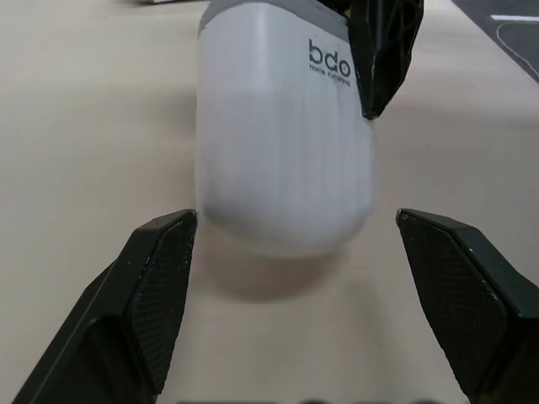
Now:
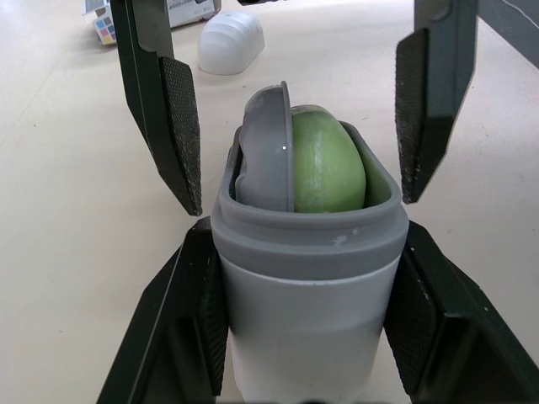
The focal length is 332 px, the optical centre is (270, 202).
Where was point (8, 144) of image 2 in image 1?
[38, 60]
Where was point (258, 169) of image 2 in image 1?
out of view
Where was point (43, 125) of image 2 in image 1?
[72, 51]
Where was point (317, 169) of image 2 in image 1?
out of view
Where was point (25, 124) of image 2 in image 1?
[56, 49]
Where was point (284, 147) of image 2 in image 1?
out of view
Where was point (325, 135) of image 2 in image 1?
out of view
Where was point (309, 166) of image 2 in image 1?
out of view
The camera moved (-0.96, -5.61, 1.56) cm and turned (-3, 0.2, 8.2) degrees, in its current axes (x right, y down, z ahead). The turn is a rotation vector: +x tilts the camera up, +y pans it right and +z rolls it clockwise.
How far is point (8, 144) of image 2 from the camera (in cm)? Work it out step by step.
Match in image 1: (38, 60)
Lens distortion: too large to triangulate
Estimated depth ≈ 23.6 cm
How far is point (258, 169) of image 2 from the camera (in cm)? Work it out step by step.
Match in image 1: out of view, so can't triangulate
Estimated depth ≈ 6.8 cm
